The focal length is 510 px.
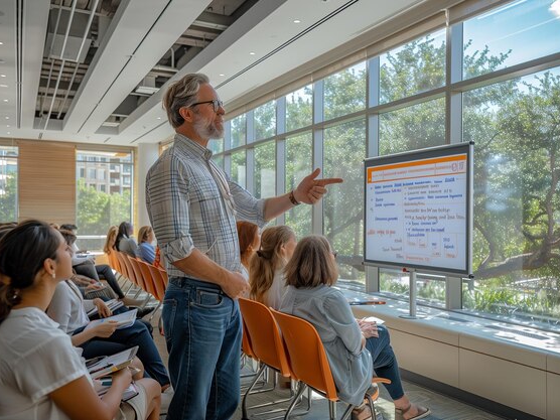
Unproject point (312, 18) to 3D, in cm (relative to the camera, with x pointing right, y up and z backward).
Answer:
(31, 183, -484)

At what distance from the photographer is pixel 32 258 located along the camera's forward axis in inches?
58.0

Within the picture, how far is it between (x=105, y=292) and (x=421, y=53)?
449 cm

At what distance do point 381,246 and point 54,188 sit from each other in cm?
1106

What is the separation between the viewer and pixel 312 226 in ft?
22.2

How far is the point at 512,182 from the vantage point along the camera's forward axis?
4073 mm

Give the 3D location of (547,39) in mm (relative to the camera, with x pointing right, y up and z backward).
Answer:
(2017, 1284, -3793)

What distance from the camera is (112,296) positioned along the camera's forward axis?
697 cm

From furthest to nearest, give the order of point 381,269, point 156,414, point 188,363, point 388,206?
point 381,269 → point 388,206 → point 156,414 → point 188,363

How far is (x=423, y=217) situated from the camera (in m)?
4.10

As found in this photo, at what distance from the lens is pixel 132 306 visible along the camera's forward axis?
7.54 m

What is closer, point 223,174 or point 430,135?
point 223,174

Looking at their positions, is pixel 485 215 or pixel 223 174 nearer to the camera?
pixel 223 174

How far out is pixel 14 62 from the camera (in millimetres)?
6435

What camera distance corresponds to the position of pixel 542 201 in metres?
3.81

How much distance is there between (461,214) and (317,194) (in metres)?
2.10

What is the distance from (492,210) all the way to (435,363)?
136cm

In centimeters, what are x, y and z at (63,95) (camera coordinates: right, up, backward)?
(-412, 219, -977)

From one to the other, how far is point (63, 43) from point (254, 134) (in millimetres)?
3397

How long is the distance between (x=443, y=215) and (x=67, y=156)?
38.9 ft

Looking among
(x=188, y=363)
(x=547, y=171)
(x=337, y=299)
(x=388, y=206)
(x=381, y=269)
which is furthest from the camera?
(x=381, y=269)

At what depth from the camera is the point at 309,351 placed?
8.42 ft

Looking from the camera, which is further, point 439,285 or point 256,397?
point 439,285
